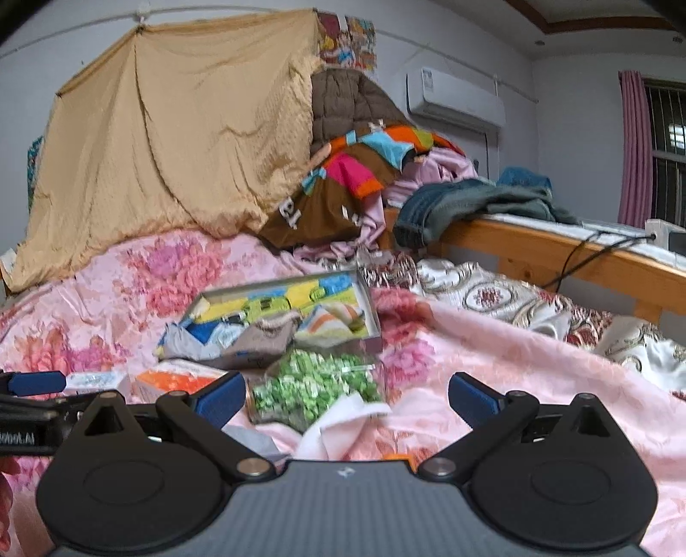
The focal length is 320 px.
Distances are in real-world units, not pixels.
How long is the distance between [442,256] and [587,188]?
2465mm

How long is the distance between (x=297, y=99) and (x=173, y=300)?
0.76 m

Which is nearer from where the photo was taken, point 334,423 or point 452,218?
point 334,423

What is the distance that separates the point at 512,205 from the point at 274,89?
105.3cm

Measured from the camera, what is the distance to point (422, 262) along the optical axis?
585 millimetres

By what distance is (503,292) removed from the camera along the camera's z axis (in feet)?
1.43

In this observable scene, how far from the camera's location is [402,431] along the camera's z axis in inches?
11.23

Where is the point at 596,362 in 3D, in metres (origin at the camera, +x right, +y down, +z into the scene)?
(0.265, 0.069, 0.257)

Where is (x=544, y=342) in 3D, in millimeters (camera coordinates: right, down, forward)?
(225, 51, 311)

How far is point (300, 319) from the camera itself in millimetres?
486

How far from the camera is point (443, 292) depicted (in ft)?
1.62

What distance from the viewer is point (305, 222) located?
0.84 metres

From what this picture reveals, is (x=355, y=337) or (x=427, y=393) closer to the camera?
(x=427, y=393)

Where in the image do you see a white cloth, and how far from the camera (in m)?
(343, 424), 0.271 m

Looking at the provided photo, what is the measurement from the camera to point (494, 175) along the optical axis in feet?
7.02

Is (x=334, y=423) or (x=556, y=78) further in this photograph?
(x=556, y=78)

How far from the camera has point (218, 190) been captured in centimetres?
100.9

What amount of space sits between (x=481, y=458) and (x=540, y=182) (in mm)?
2904
